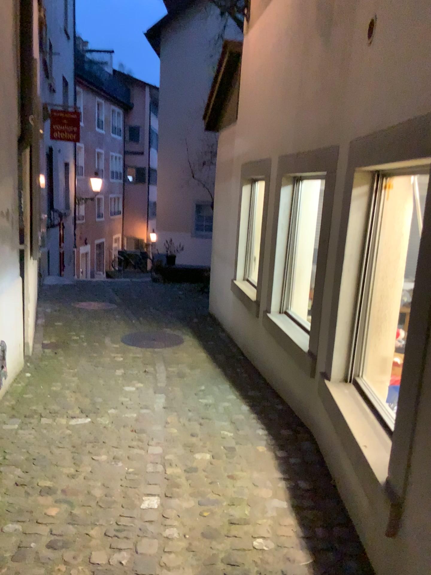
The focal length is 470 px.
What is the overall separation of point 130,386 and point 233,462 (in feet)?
4.53

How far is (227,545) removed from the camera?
1905 millimetres

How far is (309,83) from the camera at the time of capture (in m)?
3.16

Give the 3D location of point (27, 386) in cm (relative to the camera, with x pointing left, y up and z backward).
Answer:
(141, -79, -354)

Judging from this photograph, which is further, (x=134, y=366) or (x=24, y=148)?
(x=134, y=366)

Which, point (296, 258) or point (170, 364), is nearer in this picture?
point (296, 258)

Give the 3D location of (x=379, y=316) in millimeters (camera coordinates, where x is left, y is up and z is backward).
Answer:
(-889, -192, -2541)

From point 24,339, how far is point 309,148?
279cm

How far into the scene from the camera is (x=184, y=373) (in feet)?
13.4

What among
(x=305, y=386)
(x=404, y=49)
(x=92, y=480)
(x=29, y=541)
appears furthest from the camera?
(x=305, y=386)

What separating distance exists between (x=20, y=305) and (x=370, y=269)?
2838 mm

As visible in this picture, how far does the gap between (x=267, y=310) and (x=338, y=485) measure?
1997 millimetres

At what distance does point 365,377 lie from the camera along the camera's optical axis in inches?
95.4

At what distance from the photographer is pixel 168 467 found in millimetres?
2502

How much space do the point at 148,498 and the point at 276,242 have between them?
2463mm

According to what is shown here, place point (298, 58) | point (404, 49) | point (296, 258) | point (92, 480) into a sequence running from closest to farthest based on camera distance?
point (404, 49)
point (92, 480)
point (298, 58)
point (296, 258)

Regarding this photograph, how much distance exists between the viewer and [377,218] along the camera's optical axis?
8.23 feet

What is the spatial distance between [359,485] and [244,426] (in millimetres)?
1123

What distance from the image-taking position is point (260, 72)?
450 centimetres

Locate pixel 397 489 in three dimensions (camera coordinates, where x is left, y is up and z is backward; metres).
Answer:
(-0.62, -0.71, -1.61)

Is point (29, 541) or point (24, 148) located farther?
point (24, 148)

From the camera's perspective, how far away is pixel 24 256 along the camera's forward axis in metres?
3.91

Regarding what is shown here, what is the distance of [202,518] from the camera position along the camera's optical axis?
81.7 inches
